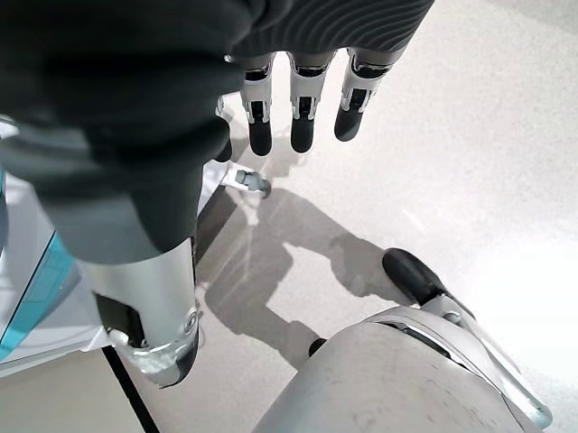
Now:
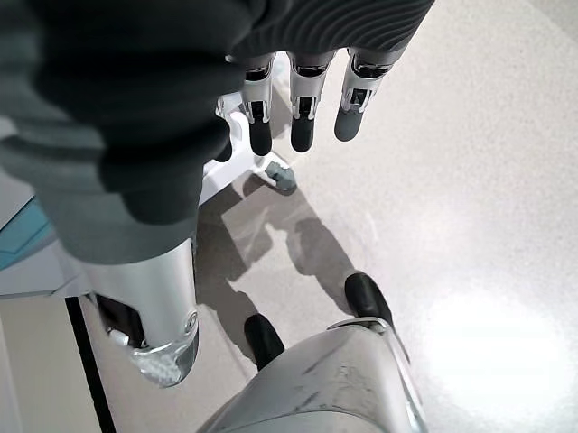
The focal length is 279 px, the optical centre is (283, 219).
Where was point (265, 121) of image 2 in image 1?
on the gripper
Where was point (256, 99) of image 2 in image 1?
on the gripper
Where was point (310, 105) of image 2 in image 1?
on the gripper
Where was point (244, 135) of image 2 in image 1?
hidden
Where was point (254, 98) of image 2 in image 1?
on the gripper
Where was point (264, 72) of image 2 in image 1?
on the gripper
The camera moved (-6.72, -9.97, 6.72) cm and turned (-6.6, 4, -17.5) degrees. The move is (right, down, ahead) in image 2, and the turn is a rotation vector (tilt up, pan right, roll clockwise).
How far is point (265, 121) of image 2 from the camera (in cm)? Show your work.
In image 1: it moves with the camera, so can't triangulate
Estimated depth ~ 13.2 cm
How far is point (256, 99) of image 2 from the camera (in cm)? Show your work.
In image 1: it moves with the camera, so can't triangulate
Estimated depth ~ 12.1 cm
